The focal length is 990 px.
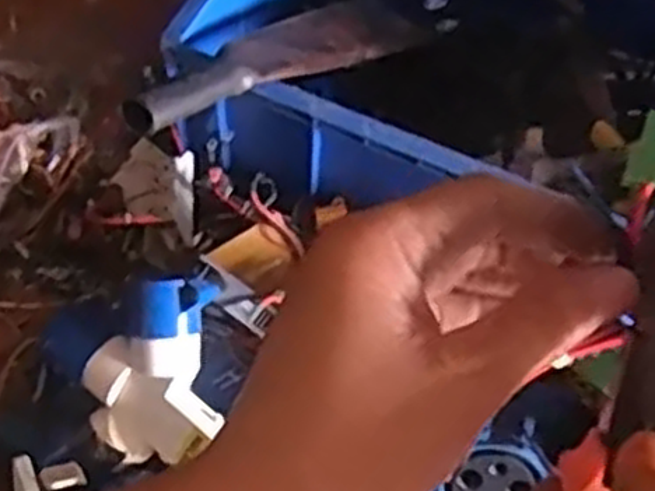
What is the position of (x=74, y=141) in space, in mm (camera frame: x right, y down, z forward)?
(-244, -100, 943)

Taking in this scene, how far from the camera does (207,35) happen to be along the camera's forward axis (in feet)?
2.873

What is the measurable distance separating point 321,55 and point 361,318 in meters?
0.636

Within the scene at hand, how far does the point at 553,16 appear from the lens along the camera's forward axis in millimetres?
1043

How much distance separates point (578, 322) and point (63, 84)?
32.93 inches

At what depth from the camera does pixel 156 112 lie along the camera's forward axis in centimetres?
70.8

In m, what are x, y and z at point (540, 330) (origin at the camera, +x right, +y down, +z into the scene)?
(0.055, 0.022, 0.263)

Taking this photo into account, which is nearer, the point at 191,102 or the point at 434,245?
the point at 434,245

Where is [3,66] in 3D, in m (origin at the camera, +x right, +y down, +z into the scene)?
(-0.348, -0.193, 1.042)

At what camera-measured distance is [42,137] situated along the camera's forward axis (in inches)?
36.17

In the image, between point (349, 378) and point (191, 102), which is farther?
point (191, 102)

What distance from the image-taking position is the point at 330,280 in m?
0.263

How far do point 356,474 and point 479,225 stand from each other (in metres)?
0.078

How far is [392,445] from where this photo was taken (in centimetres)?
24.9

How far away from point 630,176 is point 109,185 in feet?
2.376

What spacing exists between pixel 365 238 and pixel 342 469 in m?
0.061

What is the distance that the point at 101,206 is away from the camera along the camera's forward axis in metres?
0.903

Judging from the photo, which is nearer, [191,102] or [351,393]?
[351,393]

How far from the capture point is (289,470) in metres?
0.250

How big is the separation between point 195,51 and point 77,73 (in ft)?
0.714

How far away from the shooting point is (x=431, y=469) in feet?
0.837
